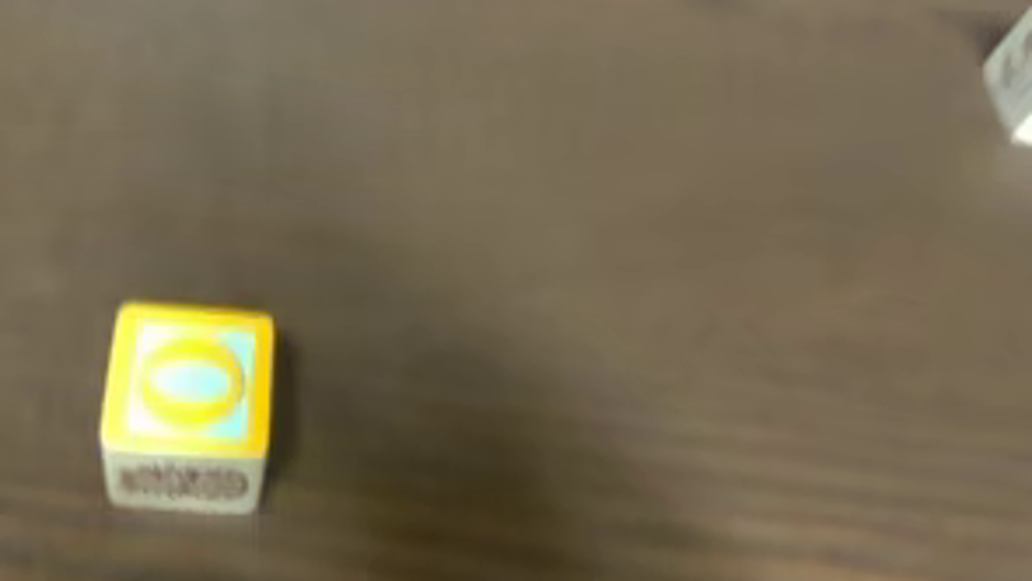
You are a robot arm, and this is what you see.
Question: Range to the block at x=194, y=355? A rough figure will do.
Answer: 0.21m

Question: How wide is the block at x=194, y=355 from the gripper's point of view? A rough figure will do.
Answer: 0.03m

